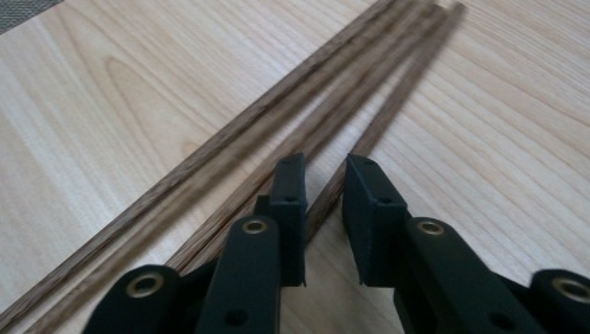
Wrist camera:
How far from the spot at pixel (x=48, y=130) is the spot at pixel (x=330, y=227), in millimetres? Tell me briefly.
Somewhere around 121 mm.
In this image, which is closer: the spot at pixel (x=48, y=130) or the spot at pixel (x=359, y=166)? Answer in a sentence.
Pretty sure it's the spot at pixel (x=359, y=166).
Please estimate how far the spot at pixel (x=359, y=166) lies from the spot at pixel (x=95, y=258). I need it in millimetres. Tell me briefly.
95 mm
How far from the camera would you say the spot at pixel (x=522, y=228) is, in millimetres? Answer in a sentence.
The camera is 109 mm from the spot at pixel (x=522, y=228).
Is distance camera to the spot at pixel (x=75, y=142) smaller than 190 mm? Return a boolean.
True
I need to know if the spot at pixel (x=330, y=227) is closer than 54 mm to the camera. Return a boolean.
False
